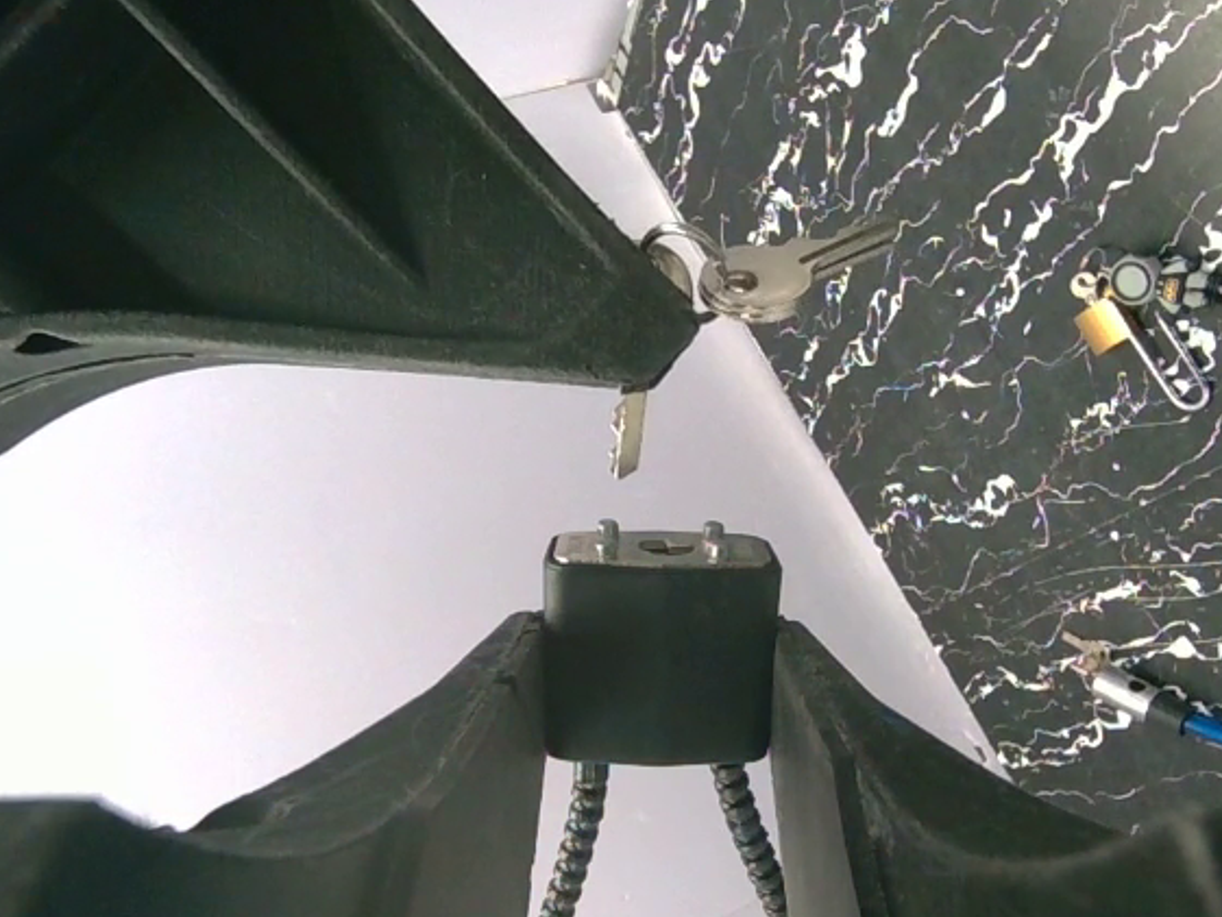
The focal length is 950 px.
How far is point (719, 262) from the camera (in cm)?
12.4
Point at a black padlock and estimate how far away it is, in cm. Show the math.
Pixel: (658, 621)
Edges: (656, 763), (664, 532)
Apparent span = sqrt((664 - 656)^2 + (763 - 532)^2) = 231 px
Real span: about 3.3 cm
Distance from the camera = focal length * real span / apparent span = 950 * 3.3 / 231 = 13.6 cm
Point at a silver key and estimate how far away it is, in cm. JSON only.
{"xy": [754, 284], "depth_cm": 12.4}
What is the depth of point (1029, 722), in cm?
75.1
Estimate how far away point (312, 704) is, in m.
0.714
